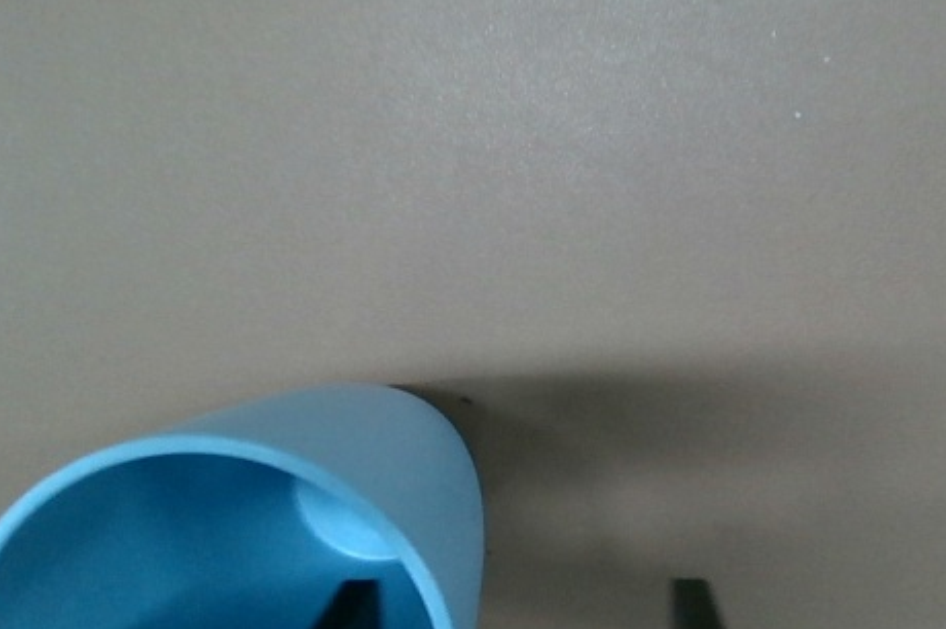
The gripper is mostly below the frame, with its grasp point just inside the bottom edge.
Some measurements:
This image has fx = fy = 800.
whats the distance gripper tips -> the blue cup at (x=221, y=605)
Distance is 7 centimeters.
